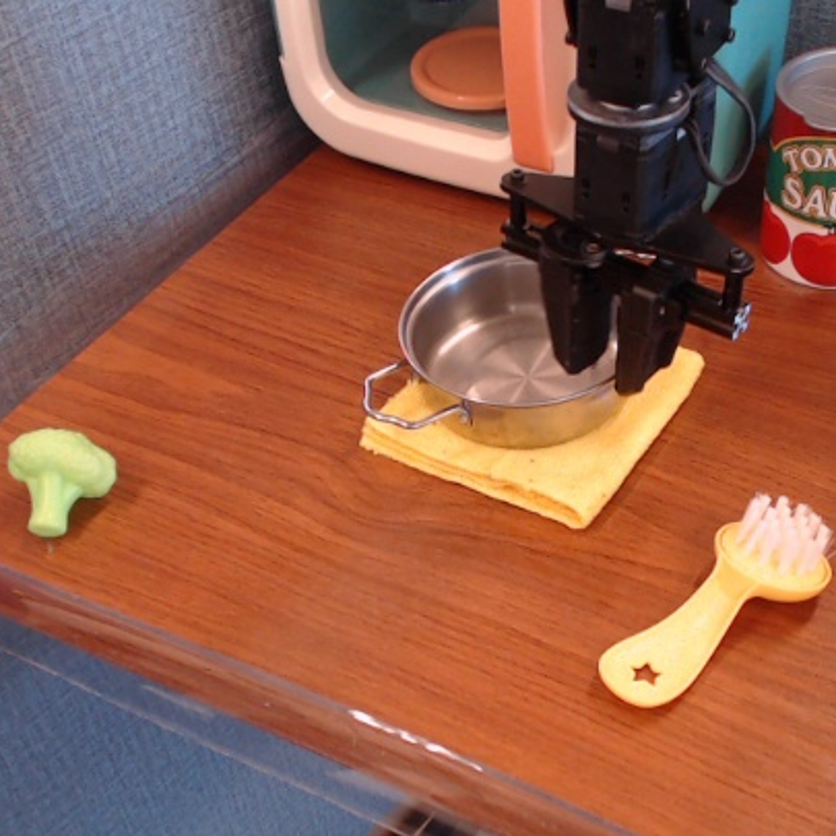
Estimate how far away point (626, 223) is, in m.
0.42
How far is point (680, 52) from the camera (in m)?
0.39
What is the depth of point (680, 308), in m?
0.44
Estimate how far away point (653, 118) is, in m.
0.39
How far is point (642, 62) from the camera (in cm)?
38.6
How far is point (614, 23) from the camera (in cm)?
38.3
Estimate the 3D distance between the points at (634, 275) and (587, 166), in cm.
4.3
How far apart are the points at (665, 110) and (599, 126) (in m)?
0.02
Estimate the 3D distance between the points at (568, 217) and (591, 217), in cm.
1.1
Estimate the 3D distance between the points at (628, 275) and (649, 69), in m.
0.08
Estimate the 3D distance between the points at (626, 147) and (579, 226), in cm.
3.9
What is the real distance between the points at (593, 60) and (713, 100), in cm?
5.3
